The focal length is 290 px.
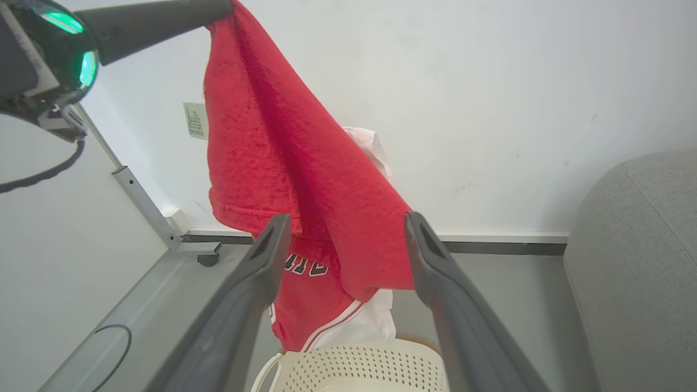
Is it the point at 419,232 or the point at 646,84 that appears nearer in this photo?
the point at 419,232

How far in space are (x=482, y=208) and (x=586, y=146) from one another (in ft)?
0.741

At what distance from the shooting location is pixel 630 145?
47.5 cm

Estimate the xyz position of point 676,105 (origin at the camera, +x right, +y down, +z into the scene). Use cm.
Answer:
(53.2, -14.7, 41.9)

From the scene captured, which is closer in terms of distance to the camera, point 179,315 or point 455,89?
point 455,89

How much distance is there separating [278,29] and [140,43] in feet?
1.481

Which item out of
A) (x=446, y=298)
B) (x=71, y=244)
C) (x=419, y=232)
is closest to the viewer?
(x=446, y=298)

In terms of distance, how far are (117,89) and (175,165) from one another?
0.239 m

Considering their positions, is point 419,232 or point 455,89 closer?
point 419,232

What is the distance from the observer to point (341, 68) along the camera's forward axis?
55.4 centimetres

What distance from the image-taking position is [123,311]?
2.603 ft

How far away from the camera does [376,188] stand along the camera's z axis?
179 mm

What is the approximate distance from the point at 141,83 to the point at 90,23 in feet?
2.348

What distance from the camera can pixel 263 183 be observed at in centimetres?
18.9

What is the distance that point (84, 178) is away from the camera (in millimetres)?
707

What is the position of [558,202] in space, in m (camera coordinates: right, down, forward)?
(0.439, 0.015, 0.577)

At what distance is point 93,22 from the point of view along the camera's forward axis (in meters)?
0.142

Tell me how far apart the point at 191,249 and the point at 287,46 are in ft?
2.284

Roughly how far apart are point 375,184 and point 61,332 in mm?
907

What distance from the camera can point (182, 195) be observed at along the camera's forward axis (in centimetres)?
91.4

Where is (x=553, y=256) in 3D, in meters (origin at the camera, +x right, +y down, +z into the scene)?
(0.475, 0.140, 0.642)

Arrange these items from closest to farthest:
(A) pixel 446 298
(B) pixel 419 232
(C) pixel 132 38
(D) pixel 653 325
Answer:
1. (A) pixel 446 298
2. (B) pixel 419 232
3. (C) pixel 132 38
4. (D) pixel 653 325

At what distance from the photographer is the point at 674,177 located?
330 mm
